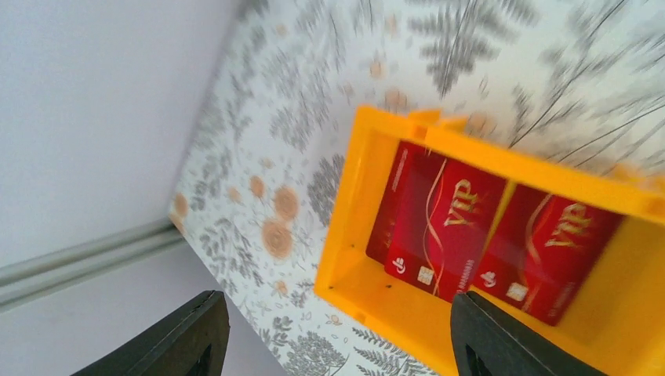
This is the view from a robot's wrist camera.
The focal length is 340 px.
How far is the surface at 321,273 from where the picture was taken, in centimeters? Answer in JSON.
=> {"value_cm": 20.3}
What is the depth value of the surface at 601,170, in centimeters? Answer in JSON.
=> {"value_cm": 18.3}
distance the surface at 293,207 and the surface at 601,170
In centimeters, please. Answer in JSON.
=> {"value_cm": 22.7}
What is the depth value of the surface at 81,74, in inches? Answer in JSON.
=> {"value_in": 9.9}
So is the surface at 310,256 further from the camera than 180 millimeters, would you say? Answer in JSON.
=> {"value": true}
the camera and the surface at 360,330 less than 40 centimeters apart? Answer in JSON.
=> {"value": true}
